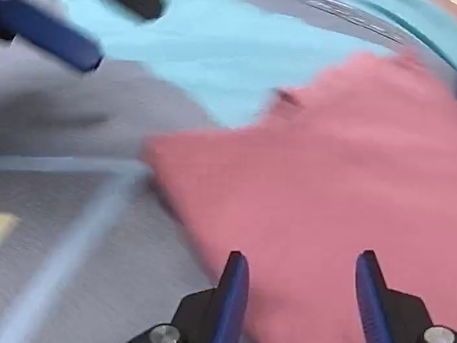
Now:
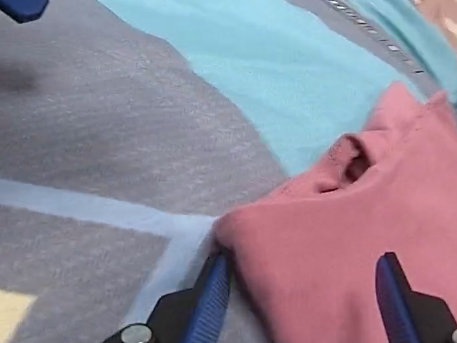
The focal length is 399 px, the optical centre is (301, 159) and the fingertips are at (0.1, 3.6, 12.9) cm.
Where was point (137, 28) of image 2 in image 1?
[119, 58]
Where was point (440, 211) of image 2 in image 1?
[416, 157]
